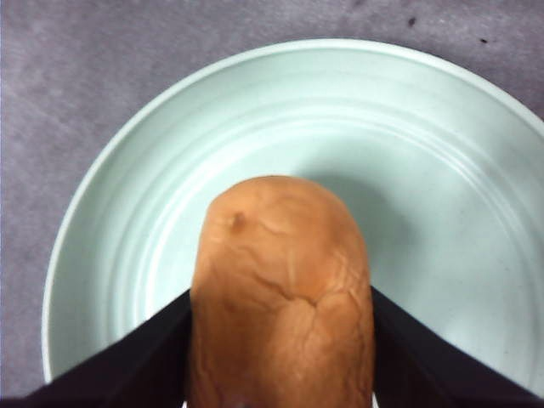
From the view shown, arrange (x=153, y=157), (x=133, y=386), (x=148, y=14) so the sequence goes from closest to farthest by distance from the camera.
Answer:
(x=133, y=386)
(x=153, y=157)
(x=148, y=14)

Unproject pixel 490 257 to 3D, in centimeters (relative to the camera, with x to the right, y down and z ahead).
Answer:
(7.3, 1.9, 13.4)

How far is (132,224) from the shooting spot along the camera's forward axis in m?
0.159

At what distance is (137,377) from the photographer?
0.075 meters

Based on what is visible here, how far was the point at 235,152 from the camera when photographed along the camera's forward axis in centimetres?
15.6

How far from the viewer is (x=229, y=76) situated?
0.147 metres

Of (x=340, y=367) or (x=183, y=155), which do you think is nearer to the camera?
(x=340, y=367)

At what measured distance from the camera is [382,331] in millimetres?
96

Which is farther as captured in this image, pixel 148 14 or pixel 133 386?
pixel 148 14

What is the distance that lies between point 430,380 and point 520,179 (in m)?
0.085

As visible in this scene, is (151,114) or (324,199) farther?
(151,114)

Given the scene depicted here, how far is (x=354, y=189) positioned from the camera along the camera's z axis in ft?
0.482

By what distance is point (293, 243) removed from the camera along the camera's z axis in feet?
0.303

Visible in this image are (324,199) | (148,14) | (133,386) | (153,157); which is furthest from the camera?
(148,14)

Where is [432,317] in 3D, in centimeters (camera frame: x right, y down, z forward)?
(5.4, 4.1, 13.7)

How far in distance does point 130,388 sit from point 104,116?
0.143 metres

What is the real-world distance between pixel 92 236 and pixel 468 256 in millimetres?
144

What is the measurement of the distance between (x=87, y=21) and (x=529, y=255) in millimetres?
214

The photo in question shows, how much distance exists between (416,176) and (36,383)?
19.1 centimetres

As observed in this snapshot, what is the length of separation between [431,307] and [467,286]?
14mm

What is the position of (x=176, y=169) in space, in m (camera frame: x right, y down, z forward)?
(-0.042, -0.014, 0.158)

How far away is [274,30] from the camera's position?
6.59 inches

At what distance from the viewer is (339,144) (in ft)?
0.485
